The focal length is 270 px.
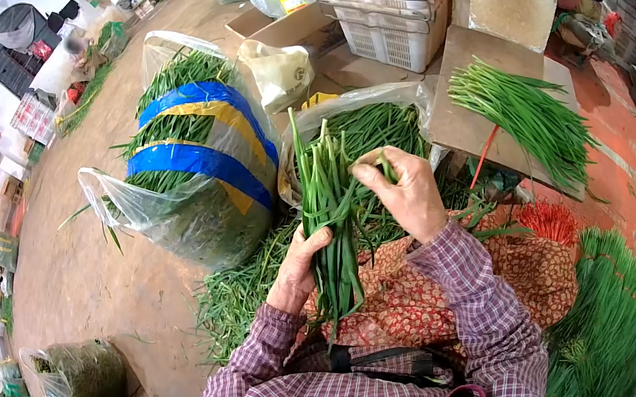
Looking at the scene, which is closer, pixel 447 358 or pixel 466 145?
pixel 447 358

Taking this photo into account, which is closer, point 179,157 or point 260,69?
point 179,157

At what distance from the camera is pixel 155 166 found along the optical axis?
19.48 inches

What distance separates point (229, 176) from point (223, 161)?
3.9 centimetres

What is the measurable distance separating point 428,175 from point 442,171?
2.044 ft

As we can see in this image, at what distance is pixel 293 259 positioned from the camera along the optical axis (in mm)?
344

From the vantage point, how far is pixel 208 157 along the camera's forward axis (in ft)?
1.694

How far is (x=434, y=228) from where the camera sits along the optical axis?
255mm

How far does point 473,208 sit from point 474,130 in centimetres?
19.1

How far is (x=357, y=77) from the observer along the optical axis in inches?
43.63

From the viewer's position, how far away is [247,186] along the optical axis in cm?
64.9

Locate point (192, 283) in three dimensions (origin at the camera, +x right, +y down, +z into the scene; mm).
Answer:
(-503, 351, 945)

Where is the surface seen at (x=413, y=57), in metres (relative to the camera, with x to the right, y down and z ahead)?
(0.409, -0.584, 0.939)

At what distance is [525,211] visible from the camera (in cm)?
69.4

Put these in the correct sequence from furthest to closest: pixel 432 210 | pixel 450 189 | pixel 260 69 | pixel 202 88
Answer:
pixel 260 69 > pixel 450 189 > pixel 202 88 > pixel 432 210

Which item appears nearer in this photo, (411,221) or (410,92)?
(411,221)

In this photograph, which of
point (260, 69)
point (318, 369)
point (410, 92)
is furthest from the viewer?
point (260, 69)

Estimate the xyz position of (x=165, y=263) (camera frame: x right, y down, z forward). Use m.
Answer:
(-0.676, 0.303, 1.016)

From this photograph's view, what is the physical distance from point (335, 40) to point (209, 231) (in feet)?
3.573

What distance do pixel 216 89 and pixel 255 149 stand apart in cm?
18.9

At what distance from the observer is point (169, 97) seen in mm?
537

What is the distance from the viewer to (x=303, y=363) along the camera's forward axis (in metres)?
0.391

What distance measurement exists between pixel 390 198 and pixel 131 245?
140.4 centimetres
